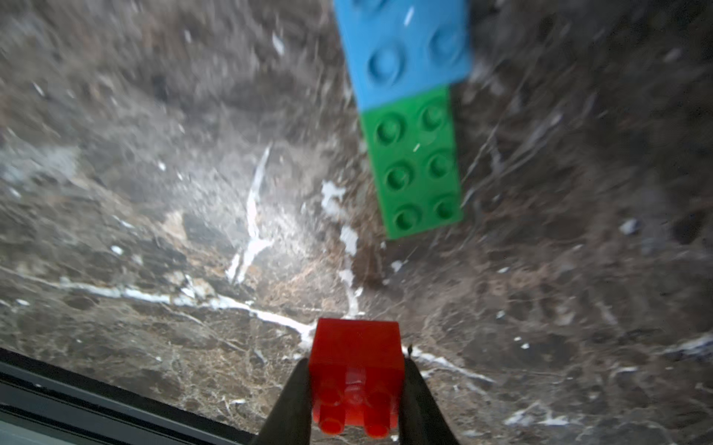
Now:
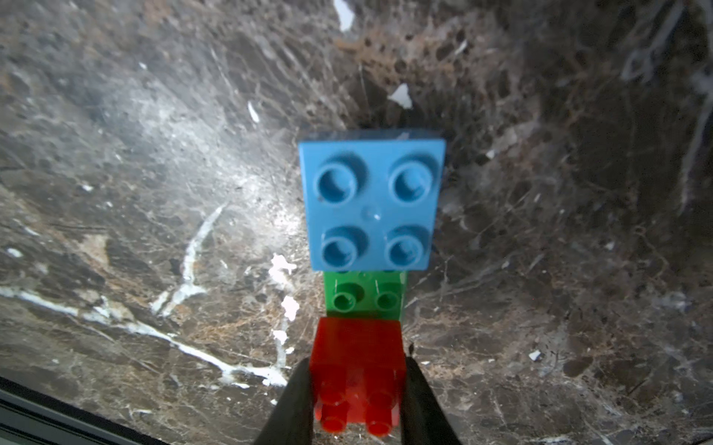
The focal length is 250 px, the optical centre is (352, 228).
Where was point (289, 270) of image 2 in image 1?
[339, 197]
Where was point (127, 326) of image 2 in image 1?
[210, 303]
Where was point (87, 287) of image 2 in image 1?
[173, 269]
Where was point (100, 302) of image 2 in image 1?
[186, 282]
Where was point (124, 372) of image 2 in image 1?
[215, 358]
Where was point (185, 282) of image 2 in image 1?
[251, 238]
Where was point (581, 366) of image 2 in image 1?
[693, 226]
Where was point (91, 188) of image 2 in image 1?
[165, 165]
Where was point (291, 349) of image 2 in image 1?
[360, 290]
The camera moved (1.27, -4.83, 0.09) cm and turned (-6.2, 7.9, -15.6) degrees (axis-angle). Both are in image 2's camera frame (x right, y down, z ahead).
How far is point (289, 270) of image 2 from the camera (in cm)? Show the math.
In image 1: (339, 197)
Lens distortion: small
Corrected for the turn = (339, 197) rotated by (6.2, -7.9, 15.6) degrees = (317, 161)
Disparity in y = 161 − 270 = -109 px
Pixels from centre = 161 − 228 = -67 px
Depth = (focal length × move down − pixels from centre × move ahead) ÷ disparity = (250 × (-4.83) − (-67) × 0.09) ÷ (-109) = (-1207.5 − (-6.03)) ÷ (-109) = -1201.47 ÷ (-109) = 11.0 cm
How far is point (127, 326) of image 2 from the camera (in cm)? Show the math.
In image 1: (210, 303)
Lens distortion: small
Corrected for the turn = (210, 303) rotated by (6.2, -7.9, 15.6) degrees = (151, 232)
Disparity in y = 232 − 326 = -94 px
Pixels from centre = 232 − 228 = 4 px
Depth = (focal length × move down − pixels from centre × move ahead) ÷ disparity = (250 × (-4.83) − 4 × 0.09) ÷ (-94) = (-1207.5 − 0.36) ÷ (-94) = -1207.86 ÷ (-94) = 12.8 cm
